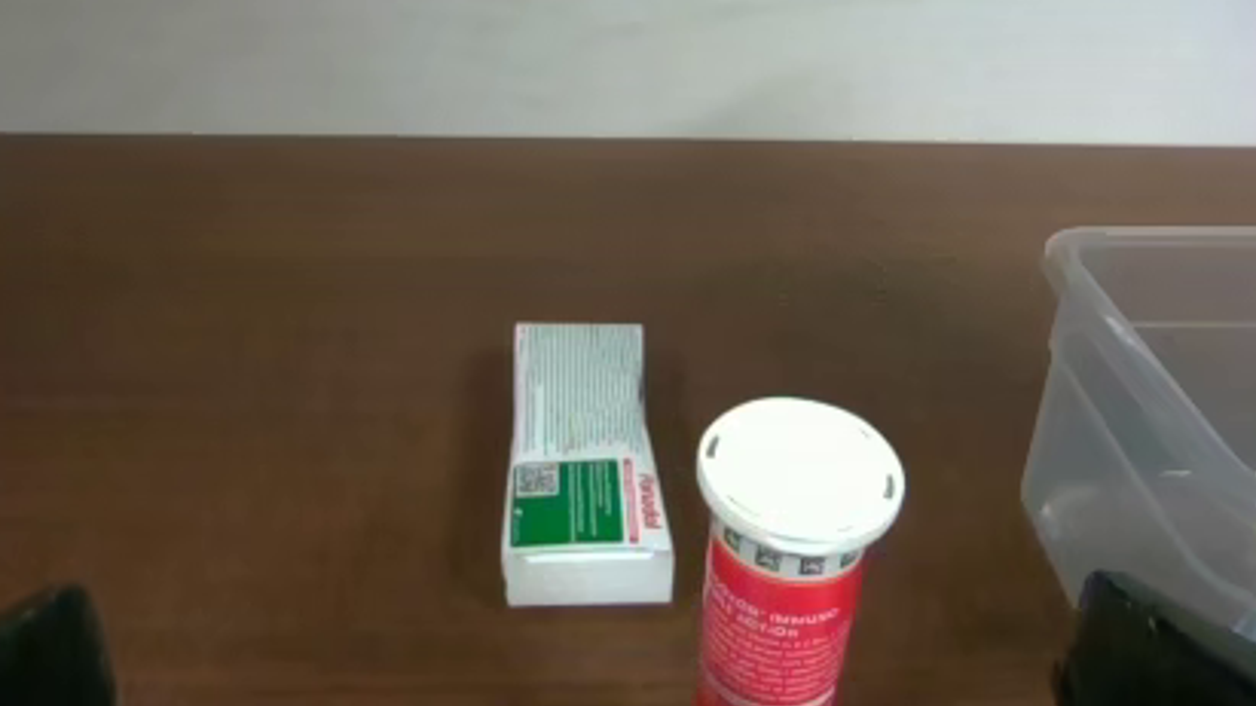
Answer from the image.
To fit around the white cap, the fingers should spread 33 millimeters.
